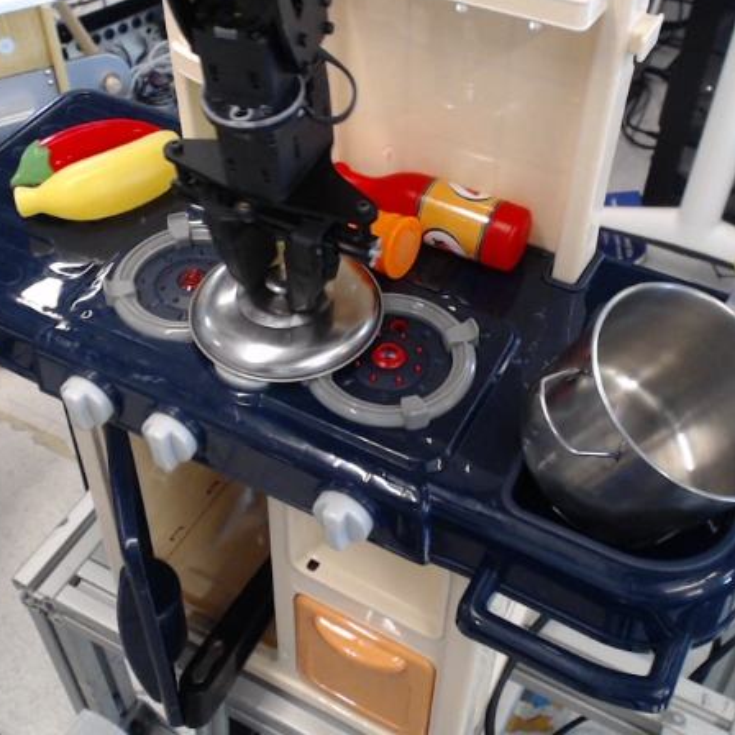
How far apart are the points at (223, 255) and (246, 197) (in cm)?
4.8
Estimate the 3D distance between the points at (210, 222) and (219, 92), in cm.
7.6
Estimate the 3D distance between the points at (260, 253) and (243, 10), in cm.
13.6
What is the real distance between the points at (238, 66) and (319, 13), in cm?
3.7
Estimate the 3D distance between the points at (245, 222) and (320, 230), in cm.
4.6
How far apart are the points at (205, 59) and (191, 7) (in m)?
0.019
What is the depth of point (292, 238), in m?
0.418
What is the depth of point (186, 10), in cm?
35.8
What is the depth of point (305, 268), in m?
0.427
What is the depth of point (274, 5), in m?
0.333
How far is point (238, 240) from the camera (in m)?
0.443
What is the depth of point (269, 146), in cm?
38.3
